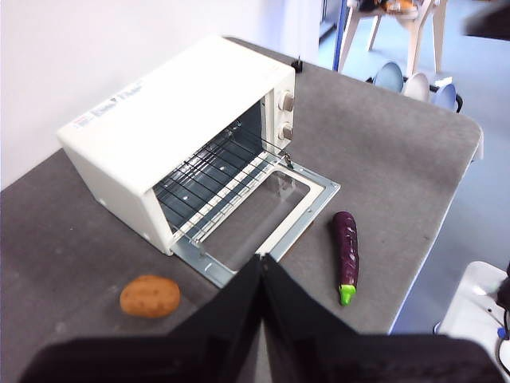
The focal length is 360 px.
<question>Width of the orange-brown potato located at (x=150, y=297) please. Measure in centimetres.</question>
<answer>6.5cm, roughly.</answer>
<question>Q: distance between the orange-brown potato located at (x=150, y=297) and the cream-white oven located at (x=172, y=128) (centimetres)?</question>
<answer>It's about 26.0cm.</answer>
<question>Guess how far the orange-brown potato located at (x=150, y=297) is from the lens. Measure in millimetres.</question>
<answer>The orange-brown potato located at (x=150, y=297) sits about 552mm away.</answer>
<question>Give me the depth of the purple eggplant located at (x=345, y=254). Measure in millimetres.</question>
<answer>About 605mm.</answer>
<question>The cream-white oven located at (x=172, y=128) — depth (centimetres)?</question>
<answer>It's about 55.2cm away.</answer>
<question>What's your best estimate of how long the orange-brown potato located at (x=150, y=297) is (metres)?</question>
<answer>About 0.094m.</answer>
